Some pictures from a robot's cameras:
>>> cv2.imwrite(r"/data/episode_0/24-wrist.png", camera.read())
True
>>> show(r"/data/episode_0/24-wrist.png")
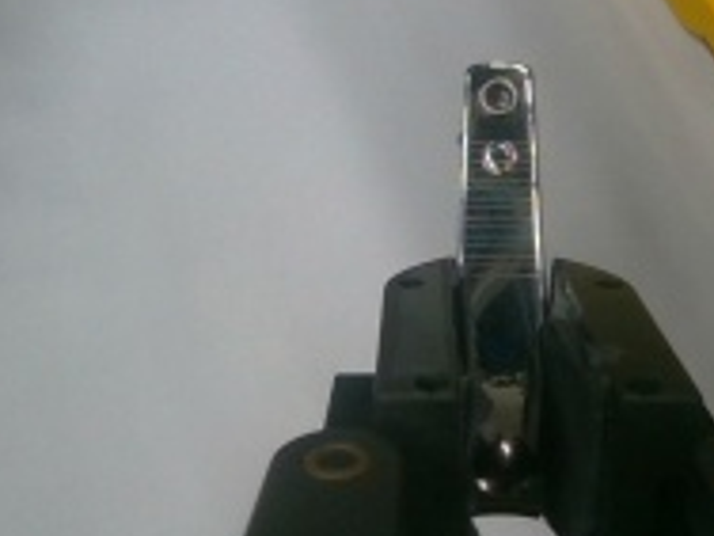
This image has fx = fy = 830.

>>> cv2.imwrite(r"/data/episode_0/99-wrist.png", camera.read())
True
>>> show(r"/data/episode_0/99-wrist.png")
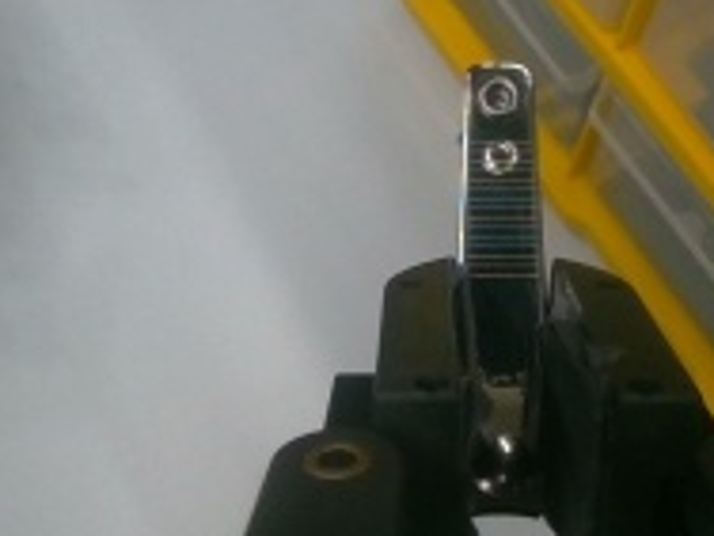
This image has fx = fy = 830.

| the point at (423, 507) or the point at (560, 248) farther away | the point at (560, 248) |
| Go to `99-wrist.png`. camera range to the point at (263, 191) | 39.3 centimetres |
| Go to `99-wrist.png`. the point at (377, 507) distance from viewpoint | 6.5 centimetres |
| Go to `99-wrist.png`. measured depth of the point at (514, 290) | 9.1 centimetres |
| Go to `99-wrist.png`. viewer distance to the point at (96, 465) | 35.8 centimetres |
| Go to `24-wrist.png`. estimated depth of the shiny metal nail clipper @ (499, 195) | 8.8 centimetres |
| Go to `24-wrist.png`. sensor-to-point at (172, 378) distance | 27.9 centimetres |
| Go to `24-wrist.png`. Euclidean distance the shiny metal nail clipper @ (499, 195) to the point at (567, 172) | 20.3 centimetres |
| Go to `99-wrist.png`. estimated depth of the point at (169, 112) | 41.1 centimetres |
